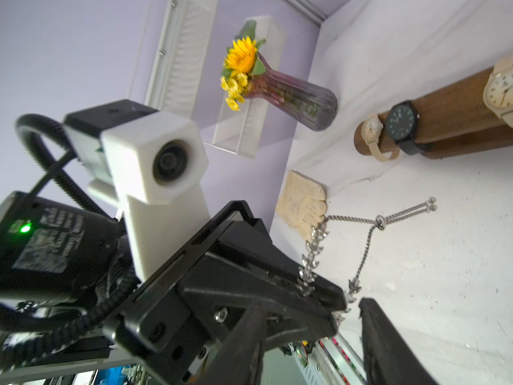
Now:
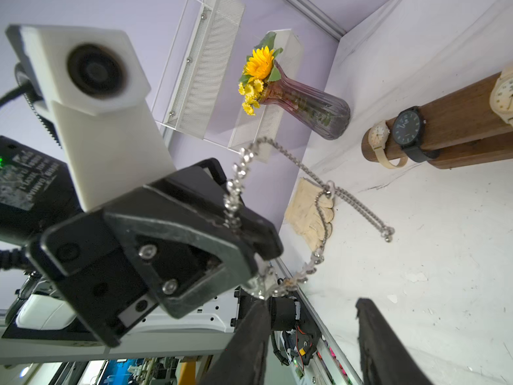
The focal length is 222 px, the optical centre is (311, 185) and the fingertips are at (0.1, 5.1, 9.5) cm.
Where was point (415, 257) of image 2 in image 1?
[411, 245]
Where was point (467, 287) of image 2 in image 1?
[461, 272]
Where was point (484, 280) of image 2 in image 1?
[477, 264]
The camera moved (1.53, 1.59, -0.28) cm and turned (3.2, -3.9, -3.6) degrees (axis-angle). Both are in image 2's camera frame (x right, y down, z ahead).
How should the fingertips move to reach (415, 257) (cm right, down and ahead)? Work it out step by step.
In image 1: (411, 245)
Lens distortion: small
Corrected for the turn = (411, 245) rotated by (-3.2, 3.9, 3.6) degrees = (427, 268)
Parallax in x = 427 - 415 = 12 px
Pixels from centre = 427 - 311 = 116 px
Depth = (focal length * move right - pixels from centre * move ahead) / parallax = (222 * 1.53 - 116 * (-0.28)) / 12 = (339.66 - (-32.48)) / 12 = 372.14 / 12 = 31.0 cm
Right of the camera ≈ 14.6 cm
Down from the camera ≈ 9.4 cm
From the fingertips = (right, down, depth) - fingertips = (14.6, 9.4, 31.0) - (0.1, 5.1, 9.5) = (14.5, 4.3, 21.5) cm
Would closing now pinch that exact spot? no
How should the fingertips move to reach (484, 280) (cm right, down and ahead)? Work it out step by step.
In image 1: (477, 264)
Lens distortion: small
Corrected for the turn = (477, 264) rotated by (-3.2, 3.9, 3.6) degrees = (500, 295)
Parallax in x = 500 - 484 = 16 px
Pixels from centre = 500 - 311 = 189 px
Depth = (focal length * move right - pixels from centre * move ahead) / parallax = (222 * 1.53 - 189 * (-0.28)) / 16 = (339.66 - (-52.92)) / 16 = 392.58 / 16 = 24.5 cm
Right of the camera ≈ 19.2 cm
Down from the camera ≈ 9.9 cm
From the fingertips = (right, down, depth) - fingertips = (19.2, 9.9, 24.5) - (0.1, 5.1, 9.5) = (19.1, 4.8, 15.0) cm
Would closing now pinch that exact spot? no
